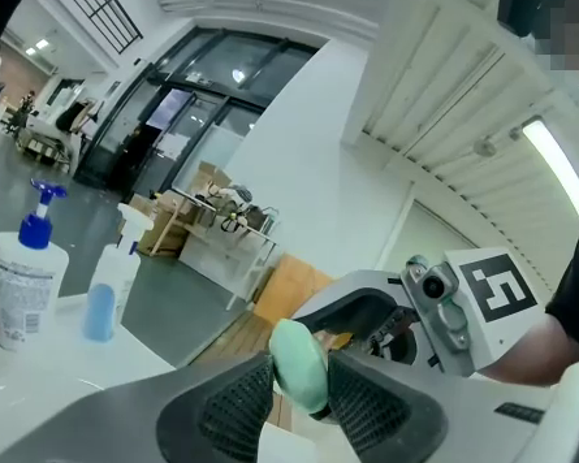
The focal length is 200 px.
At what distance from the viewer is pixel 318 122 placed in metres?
2.524

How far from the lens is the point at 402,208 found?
7.565 ft

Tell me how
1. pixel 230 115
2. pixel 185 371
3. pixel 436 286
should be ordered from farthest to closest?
pixel 230 115, pixel 436 286, pixel 185 371

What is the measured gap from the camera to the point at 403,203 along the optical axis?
232.6cm

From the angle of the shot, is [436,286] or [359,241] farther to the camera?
[359,241]

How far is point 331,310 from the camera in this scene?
0.156 metres

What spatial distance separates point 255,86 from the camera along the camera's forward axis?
306.0cm

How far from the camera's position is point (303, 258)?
229.8 centimetres

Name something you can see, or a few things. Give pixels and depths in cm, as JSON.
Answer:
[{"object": "soap", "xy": [299, 364], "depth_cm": 9.5}]

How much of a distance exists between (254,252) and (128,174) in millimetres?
2919

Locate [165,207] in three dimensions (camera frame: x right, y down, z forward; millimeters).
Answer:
(-1249, -265, 1828)

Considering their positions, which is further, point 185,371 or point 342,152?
point 342,152

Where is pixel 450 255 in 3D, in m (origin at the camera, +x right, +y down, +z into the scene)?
(0.140, 0.018, 0.140)

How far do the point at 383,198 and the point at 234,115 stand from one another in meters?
2.642

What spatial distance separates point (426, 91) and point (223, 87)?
3.040 metres

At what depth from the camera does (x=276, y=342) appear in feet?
0.331

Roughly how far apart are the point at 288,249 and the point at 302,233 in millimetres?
254

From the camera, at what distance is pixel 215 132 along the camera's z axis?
2.956m
